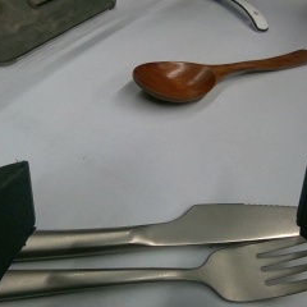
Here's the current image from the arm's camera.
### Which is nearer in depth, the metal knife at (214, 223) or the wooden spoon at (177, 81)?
the metal knife

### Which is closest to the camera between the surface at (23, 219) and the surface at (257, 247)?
the surface at (23, 219)

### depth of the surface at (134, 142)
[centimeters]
16.8 centimetres

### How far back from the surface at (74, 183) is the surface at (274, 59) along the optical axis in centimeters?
9.9 centimetres

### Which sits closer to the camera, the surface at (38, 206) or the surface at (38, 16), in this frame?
the surface at (38, 206)

